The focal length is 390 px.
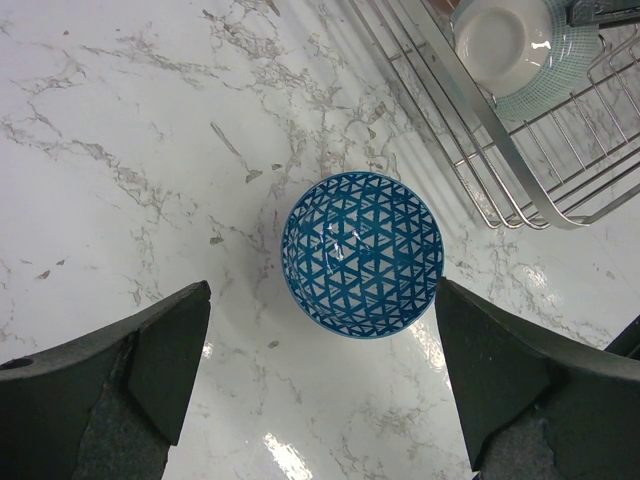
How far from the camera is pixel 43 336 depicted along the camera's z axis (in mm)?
281

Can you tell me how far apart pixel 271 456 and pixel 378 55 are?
35.8cm

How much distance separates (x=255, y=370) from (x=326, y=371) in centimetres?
5.6

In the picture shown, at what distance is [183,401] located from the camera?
0.12 meters

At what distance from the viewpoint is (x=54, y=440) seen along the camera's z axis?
0.215ft

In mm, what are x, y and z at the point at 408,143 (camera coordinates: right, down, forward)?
(76, -89, 358)

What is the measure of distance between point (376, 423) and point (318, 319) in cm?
11.7

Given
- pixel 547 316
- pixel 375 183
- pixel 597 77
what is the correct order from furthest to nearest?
pixel 597 77 > pixel 547 316 > pixel 375 183

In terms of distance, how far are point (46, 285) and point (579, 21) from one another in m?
0.41

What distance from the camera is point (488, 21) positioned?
0.861ft

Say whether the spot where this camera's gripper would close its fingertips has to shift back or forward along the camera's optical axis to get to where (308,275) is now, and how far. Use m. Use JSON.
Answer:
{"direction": "forward", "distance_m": 0.154}

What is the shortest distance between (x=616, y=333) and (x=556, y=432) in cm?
37.8

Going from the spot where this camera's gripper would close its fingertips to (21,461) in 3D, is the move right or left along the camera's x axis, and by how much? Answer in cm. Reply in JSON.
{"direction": "left", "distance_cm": 4.7}

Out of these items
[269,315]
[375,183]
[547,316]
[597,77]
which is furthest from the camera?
[597,77]

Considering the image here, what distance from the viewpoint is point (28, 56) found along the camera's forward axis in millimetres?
312

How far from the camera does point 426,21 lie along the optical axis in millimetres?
256

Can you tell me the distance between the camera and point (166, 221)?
31.0 cm

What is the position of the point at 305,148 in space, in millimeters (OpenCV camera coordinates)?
(-17, -80, 340)

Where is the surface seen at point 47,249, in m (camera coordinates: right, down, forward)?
(-0.209, 0.006, 0.291)

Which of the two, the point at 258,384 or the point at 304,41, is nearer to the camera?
the point at 258,384

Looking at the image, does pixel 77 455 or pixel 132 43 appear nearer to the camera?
pixel 77 455

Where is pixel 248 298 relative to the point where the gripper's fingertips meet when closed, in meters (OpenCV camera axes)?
(-0.059, 0.027, 0.162)

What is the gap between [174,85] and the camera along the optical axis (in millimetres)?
329

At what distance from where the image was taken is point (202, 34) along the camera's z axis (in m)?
0.34

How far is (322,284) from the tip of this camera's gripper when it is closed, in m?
0.16

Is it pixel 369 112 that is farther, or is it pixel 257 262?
pixel 369 112

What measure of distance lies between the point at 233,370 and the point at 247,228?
11.2cm
